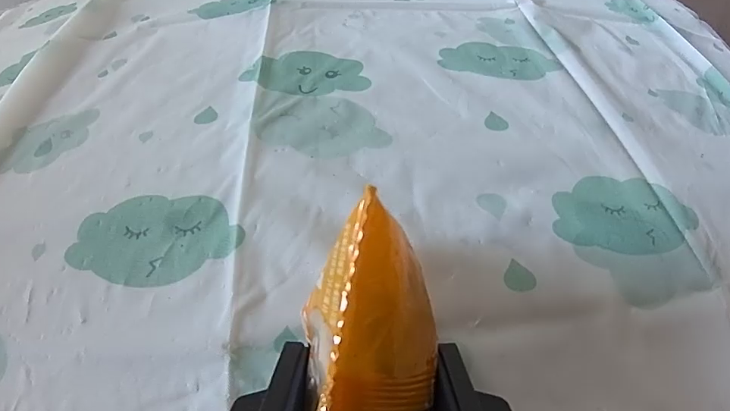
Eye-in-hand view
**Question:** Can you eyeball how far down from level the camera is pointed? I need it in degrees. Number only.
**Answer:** 47

